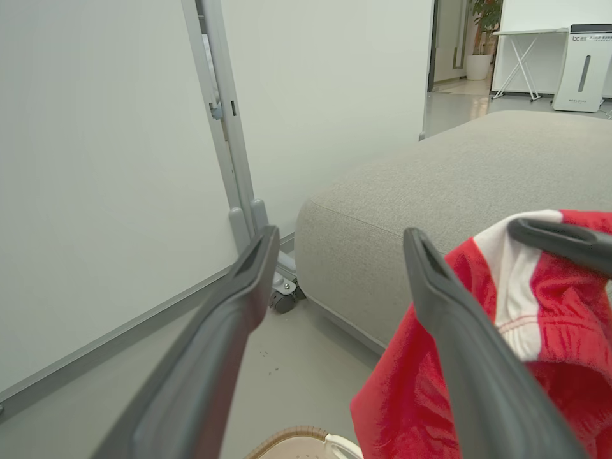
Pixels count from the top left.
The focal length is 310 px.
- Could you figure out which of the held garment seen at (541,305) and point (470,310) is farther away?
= held garment seen at (541,305)
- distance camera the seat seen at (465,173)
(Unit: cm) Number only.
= 56.0
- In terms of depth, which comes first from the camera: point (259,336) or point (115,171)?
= point (115,171)
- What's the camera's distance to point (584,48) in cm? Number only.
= 230.5
